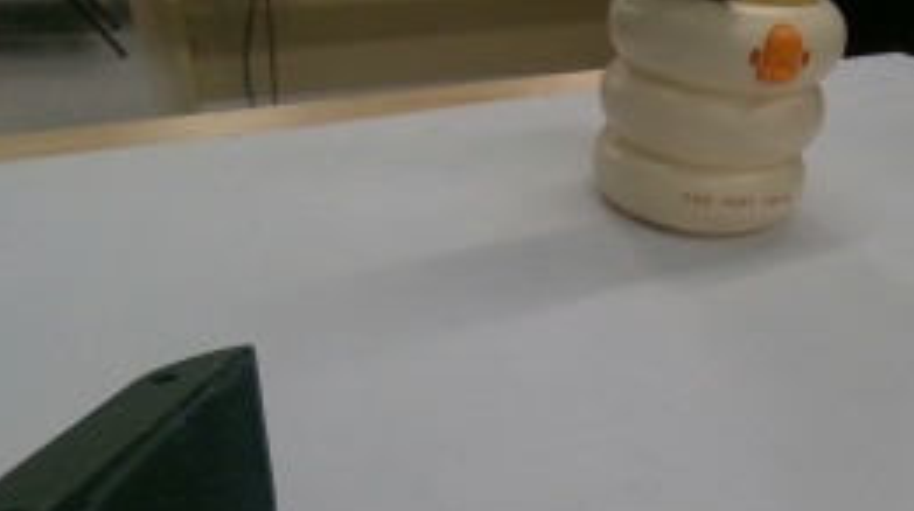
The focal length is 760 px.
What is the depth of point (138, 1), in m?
1.670
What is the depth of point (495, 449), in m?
0.230
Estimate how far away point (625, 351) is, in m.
0.278
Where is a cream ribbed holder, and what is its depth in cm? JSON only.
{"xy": [709, 85], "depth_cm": 31.1}
